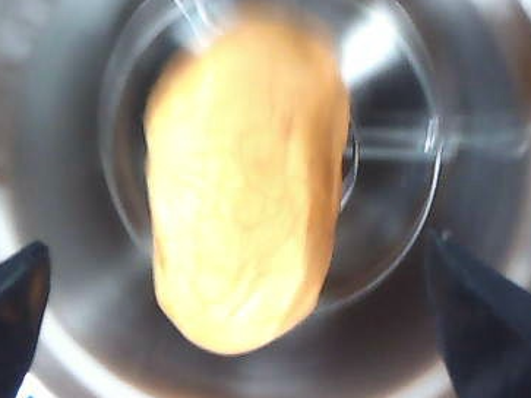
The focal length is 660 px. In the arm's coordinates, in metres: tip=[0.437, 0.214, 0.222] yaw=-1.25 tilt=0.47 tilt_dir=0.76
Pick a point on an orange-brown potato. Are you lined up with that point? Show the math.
Orange-brown potato: at (243, 173)
Spot straight below the gripper: (277, 230)
Offset right in the picture ~ -0.008 m
Offset up in the picture ~ 0.014 m
Picture right, in the arm's axes = (cos(yaw), sin(yaw)) = (cos(-1.25), sin(-1.25)) = (0.315, -0.949)
Picture up, in the arm's axes = (-sin(yaw), cos(yaw)) = (0.949, 0.315)
Move = offset right * picture right + offset up * picture up = -0.008 * (0.315, -0.949) + 0.014 * (0.949, 0.315) = (0.011, 0.012) m
Target = tip + move = (0.437, 0.214) + (0.011, 0.012) = (0.448, 0.226) m
Length of the move = sqrt(0.011**2 + 0.012**2) = 0.016 m
Lined up (within 0.02 m)? 0.016 < 0.02, so yes
